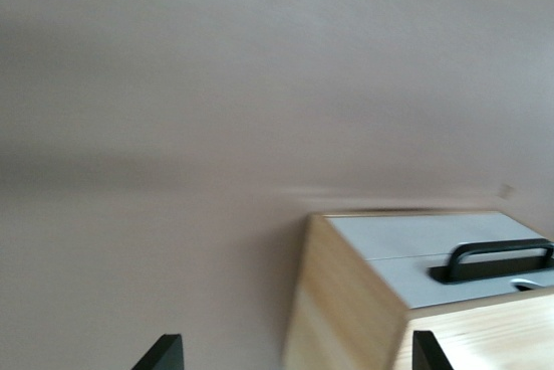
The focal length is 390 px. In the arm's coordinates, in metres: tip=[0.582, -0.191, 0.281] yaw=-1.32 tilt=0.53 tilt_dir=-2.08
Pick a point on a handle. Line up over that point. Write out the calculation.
Handle: at (465, 250)
Spot straight below the gripper: (206, 147)
Offset right in the picture ~ 0.216 m
Offset up in the picture ~ -0.093 m
Picture right, in the arm's axes = (cos(yaw), sin(yaw)) = (cos(-1.32), sin(-1.32)) = (0.248, -0.969)
Picture up, in the arm's axes = (-sin(yaw), cos(yaw)) = (0.969, 0.248)
Move = offset right * picture right + offset up * picture up = 0.216 * (0.248, -0.969) + (-0.093) * (0.969, 0.248) = (-0.037, -0.232) m
Goal = tip + move = (0.582, -0.191) + (-0.037, -0.232) = (0.545, -0.423) m
Length of the move = sqrt((-0.037)**2 + (-0.232)**2) = 0.235 m
Lined up before moving (within 0.02 m)? 0.235 >= 0.02, so no
